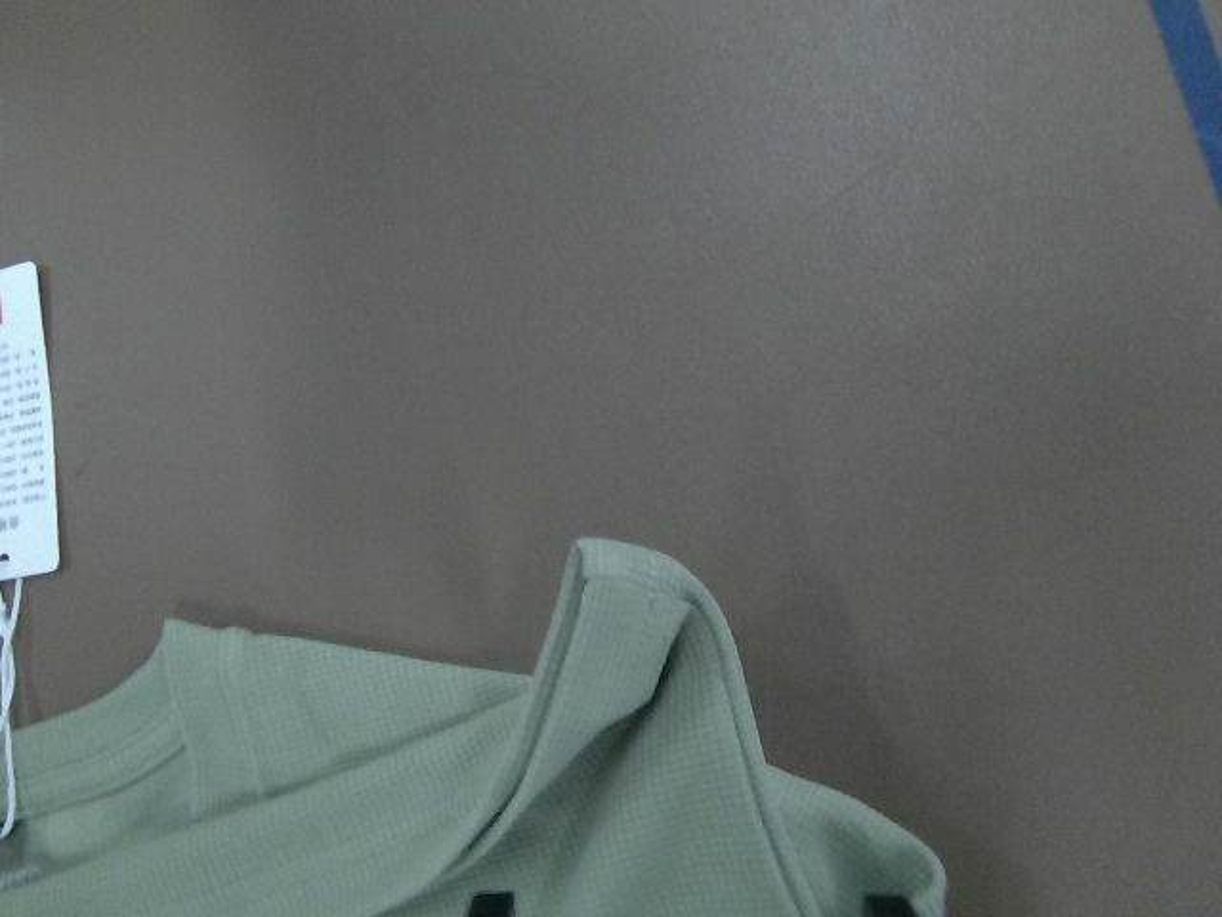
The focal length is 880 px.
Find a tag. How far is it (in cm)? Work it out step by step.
Position in the image: (27, 434)
Edge pixels: (29, 262), (29, 575)
Span in the image = 575 - 262 = 313 px
Physical span: about 10.0 cm
Depth = focal length * physical span / span in the image = 880 * 10.0 / 313 = 28.1 cm
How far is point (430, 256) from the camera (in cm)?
25.2
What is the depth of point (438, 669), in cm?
23.5
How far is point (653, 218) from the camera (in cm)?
23.8
